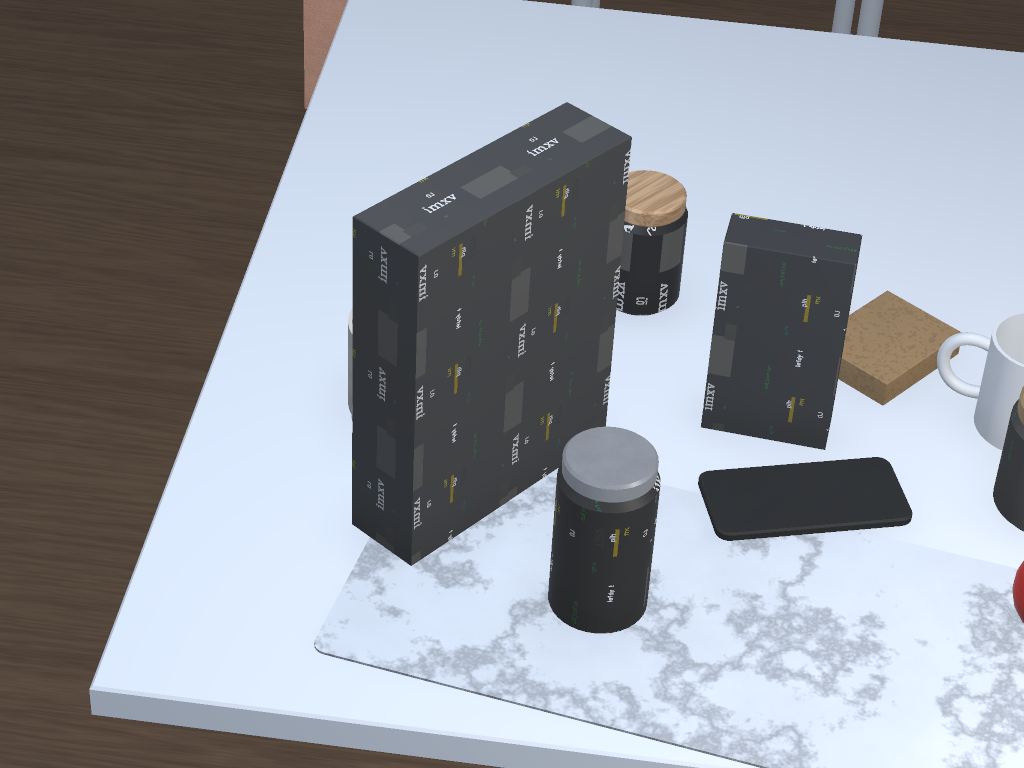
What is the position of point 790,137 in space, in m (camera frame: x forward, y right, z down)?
(2.113, 0.251, -0.222)

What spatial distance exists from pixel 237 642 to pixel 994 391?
1.969ft

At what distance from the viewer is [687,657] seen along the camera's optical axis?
5.231 feet

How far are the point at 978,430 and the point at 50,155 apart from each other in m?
1.840

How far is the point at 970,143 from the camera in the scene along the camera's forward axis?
2118 millimetres

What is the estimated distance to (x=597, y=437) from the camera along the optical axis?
155.9 centimetres

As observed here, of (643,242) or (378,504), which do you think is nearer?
(378,504)

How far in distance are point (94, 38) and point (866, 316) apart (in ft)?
6.456

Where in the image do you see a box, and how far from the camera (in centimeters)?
[483, 326], 157.6 centimeters

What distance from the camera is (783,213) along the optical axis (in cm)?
201.8

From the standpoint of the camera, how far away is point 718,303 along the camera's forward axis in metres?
1.713

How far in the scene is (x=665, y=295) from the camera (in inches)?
74.13

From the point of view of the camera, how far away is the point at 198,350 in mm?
2969

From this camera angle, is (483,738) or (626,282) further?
(626,282)

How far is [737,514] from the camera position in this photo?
169.8 cm

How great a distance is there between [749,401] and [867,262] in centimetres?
26.4

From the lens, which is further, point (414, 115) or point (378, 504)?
point (414, 115)

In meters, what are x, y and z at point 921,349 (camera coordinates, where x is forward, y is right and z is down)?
(1.840, 0.321, -0.027)
